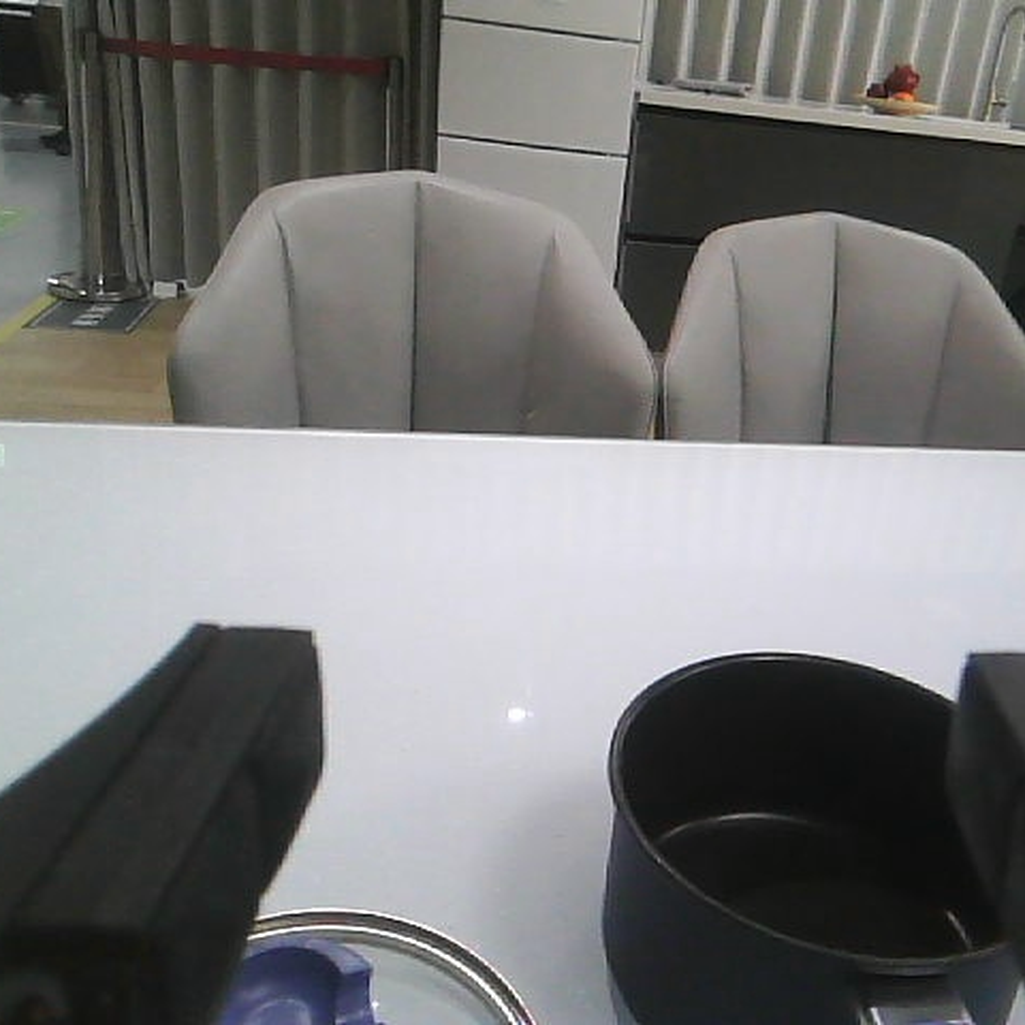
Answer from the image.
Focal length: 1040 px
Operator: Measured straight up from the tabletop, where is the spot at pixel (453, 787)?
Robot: ~0 cm
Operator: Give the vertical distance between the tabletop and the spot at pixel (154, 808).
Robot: ~27 cm
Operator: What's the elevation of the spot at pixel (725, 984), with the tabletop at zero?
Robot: ~6 cm
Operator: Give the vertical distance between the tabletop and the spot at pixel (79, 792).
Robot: ~27 cm
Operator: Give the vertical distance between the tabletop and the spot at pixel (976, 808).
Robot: ~27 cm
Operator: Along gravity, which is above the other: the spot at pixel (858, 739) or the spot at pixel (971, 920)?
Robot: the spot at pixel (858, 739)
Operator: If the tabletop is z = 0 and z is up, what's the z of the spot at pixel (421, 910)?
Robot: ~0 cm
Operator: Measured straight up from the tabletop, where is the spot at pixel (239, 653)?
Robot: ~27 cm
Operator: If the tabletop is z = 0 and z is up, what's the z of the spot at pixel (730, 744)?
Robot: ~5 cm
